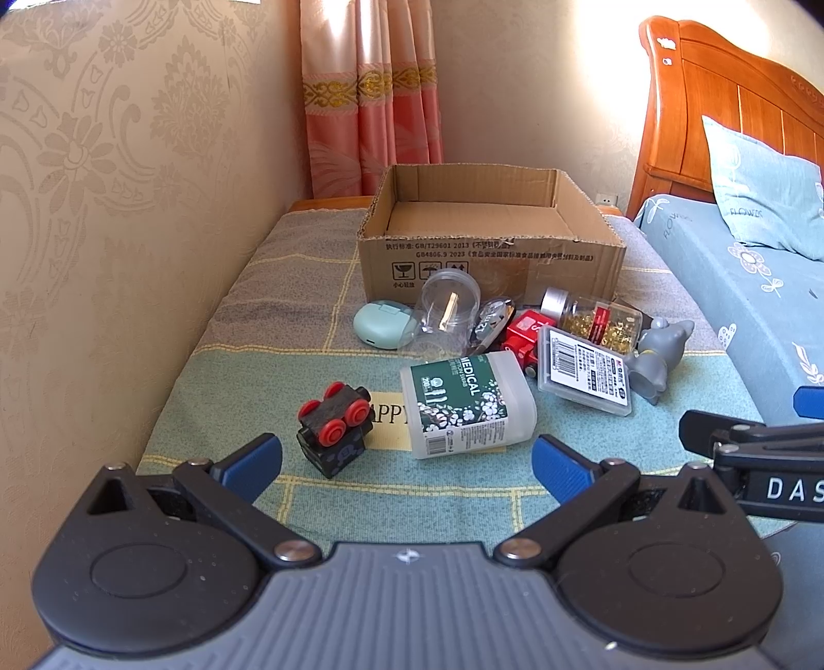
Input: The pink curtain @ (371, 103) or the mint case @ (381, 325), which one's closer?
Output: Pretty sure it's the mint case.
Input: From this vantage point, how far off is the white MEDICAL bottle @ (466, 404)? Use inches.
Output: Approximately 9.4 in.
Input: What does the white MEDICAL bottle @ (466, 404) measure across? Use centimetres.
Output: About 8.2 cm, judging by the image.
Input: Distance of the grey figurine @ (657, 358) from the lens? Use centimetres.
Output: The camera is 26.5 cm from the grey figurine @ (657, 358).
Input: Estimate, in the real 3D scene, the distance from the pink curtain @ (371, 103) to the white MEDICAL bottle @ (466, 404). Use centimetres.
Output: Best guess: 55.8 cm.
